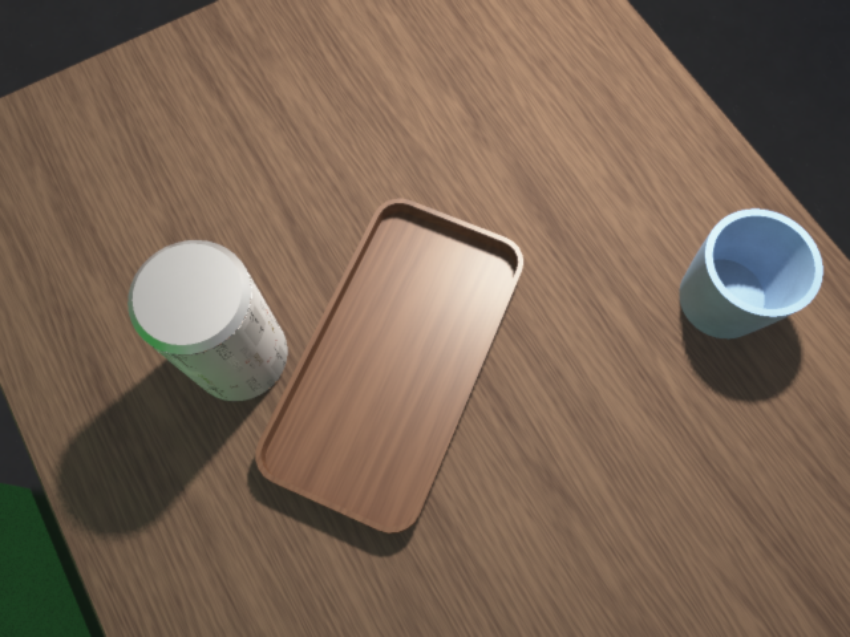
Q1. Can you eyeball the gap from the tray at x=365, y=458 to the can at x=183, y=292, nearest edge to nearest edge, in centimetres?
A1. 1.1 centimeters

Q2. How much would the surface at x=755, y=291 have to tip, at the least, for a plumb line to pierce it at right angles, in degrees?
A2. 1°

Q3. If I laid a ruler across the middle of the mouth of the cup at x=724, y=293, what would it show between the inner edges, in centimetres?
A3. 6.4 centimeters

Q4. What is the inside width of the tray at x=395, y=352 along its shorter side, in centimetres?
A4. 10.6 centimeters

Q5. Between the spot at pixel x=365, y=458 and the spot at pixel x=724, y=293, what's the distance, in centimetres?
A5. 25.0 centimeters

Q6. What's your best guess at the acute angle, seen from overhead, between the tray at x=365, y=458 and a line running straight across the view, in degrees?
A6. 67°

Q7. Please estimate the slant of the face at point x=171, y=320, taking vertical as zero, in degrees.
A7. 90°

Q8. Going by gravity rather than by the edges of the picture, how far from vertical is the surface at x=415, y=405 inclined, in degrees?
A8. 90°

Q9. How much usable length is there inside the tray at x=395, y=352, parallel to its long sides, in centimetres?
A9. 21.0 centimeters

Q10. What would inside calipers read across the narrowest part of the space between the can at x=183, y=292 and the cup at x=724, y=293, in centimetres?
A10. 27.4 centimeters

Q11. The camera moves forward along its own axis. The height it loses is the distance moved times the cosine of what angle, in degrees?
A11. 19°

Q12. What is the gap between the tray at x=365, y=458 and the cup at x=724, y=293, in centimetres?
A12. 11.2 centimeters

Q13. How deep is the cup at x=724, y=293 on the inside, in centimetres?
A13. 5.8 centimeters

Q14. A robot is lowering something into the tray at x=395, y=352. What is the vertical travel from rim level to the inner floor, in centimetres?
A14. 1.5 centimeters

